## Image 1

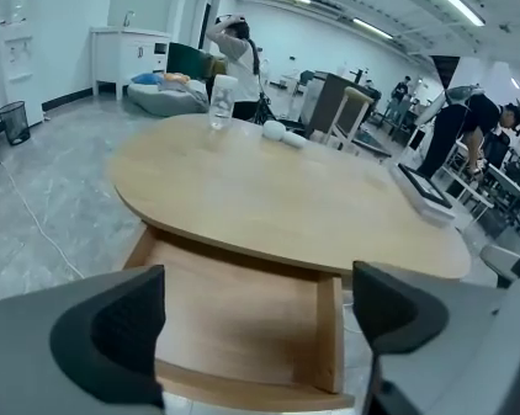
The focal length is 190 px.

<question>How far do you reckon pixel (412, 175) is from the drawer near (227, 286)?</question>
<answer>~26.4 inches.</answer>
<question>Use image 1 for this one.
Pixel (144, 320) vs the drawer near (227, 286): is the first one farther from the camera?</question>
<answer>No.</answer>
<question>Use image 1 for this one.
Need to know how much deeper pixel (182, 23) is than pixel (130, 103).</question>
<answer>~37.9 inches.</answer>
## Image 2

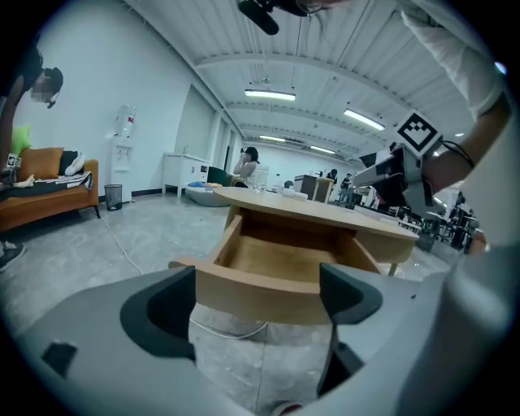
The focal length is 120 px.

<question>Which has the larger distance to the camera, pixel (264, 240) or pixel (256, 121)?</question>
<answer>Pixel (256, 121).</answer>
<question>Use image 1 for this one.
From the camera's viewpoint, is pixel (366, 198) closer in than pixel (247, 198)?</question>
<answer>No.</answer>
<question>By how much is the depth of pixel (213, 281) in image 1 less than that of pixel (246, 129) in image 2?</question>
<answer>182.0 inches.</answer>
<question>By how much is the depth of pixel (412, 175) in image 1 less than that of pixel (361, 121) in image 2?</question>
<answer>77.5 inches.</answer>
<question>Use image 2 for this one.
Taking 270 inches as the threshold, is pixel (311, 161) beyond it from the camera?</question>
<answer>No.</answer>
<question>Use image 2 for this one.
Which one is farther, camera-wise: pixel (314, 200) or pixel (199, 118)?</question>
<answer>Pixel (199, 118).</answer>
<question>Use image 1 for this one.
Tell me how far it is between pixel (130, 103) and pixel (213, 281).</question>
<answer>~86.8 inches.</answer>
